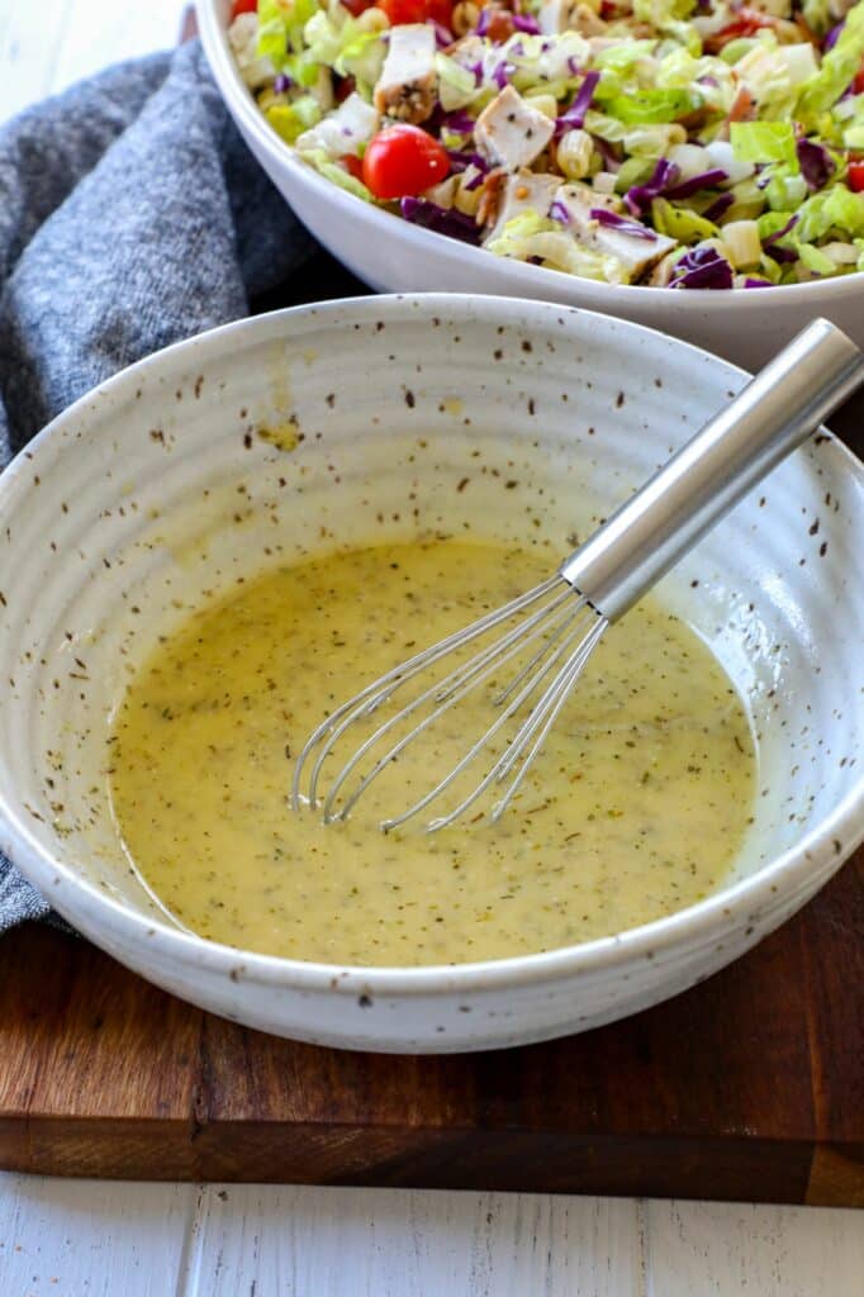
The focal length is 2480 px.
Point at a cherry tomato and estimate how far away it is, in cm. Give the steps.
Location: (403, 162)
Opposite edges: (364, 170), (445, 153)
Size in the image = sqrt((445 - 364)^2 + (170 - 153)^2) = 83 px
True size ≈ 2.2 cm
Depth = focal length * true size / size in the image = 2480 * 2.2 / 83 = 65.7 cm
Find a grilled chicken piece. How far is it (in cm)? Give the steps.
Location: (409, 74)
Opposite edges: (402, 120), (416, 22)
Size in the image = sqrt((416 - 402)^2 + (120 - 22)^2) = 99 px
True size ≈ 2.7 cm
Depth = focal length * true size / size in the image = 2480 * 2.7 / 99 = 67.6 cm
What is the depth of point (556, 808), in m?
0.579
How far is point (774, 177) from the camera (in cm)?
67.0
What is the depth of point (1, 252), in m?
0.711
